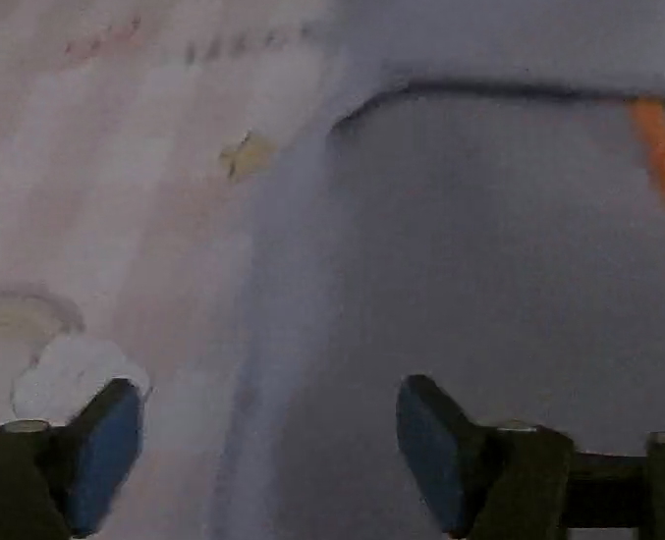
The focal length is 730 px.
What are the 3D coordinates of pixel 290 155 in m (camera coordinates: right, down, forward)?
(-0.014, -0.039, 0.249)

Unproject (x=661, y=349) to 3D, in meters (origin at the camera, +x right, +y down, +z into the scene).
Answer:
(0.088, 0.022, 0.182)

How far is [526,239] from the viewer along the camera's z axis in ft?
0.699

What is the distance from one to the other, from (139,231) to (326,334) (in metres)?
0.086

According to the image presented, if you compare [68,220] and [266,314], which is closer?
[266,314]

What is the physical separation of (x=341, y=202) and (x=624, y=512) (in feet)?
0.512

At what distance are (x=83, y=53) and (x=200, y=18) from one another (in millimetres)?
59

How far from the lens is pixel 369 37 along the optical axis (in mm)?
280

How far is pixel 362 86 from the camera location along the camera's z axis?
0.260 metres

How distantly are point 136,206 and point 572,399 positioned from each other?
162mm

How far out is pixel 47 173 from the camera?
271 millimetres

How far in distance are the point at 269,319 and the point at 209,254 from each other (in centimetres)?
4.3

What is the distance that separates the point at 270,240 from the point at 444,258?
54 millimetres

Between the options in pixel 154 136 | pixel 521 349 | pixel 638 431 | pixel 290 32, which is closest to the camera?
pixel 638 431

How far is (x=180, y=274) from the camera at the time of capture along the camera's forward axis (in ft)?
0.768

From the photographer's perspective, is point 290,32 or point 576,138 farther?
point 290,32

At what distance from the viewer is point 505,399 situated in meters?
0.179

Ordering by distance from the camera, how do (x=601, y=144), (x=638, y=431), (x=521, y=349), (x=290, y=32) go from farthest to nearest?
(x=290, y=32)
(x=601, y=144)
(x=521, y=349)
(x=638, y=431)

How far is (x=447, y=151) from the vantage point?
24.0 cm

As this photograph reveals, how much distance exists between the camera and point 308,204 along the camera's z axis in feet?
0.758

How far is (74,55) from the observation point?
0.327 metres

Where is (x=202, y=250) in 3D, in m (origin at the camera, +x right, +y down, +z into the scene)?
(-0.043, -0.006, 0.239)

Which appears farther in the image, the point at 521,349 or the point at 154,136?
the point at 154,136
